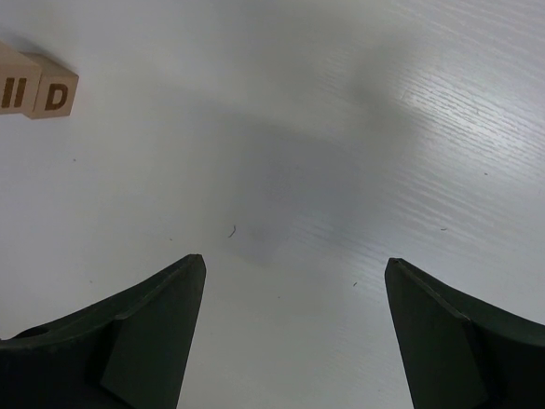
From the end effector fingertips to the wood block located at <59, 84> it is 0.20 meters.
